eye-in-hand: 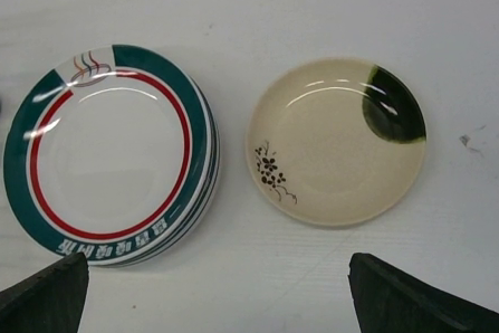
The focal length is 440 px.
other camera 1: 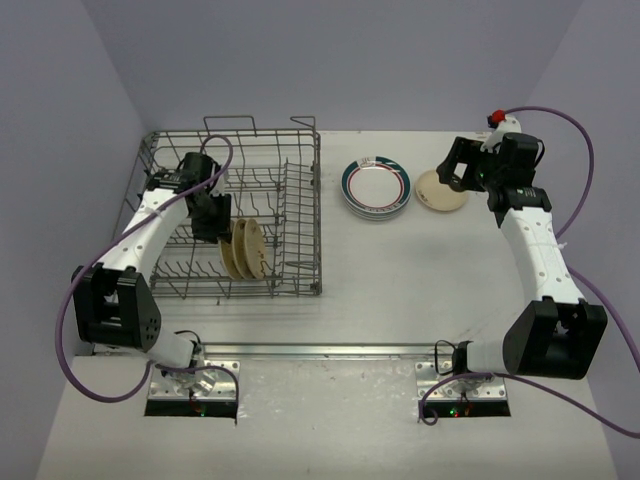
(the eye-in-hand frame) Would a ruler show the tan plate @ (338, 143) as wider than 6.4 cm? Yes.
